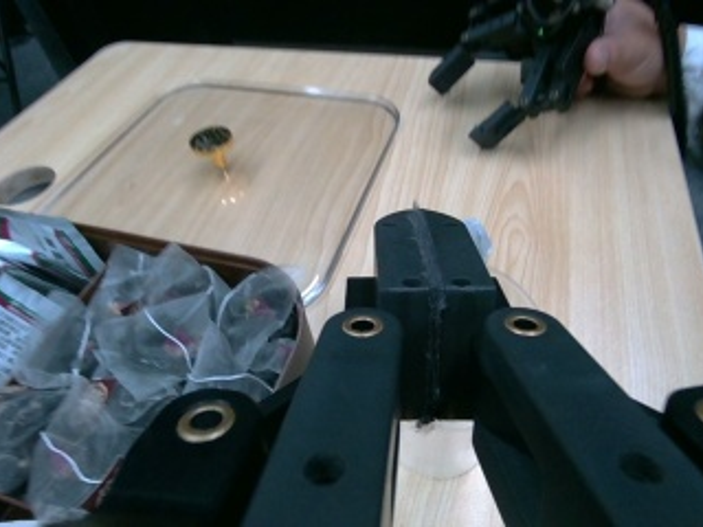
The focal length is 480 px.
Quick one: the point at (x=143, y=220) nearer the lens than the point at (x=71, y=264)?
Nope
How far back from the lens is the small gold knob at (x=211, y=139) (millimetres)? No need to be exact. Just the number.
371
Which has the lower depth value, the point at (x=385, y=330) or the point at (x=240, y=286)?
point at (x=385, y=330)
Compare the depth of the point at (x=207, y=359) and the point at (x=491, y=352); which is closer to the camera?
point at (x=491, y=352)
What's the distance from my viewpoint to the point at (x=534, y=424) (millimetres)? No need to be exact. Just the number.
60
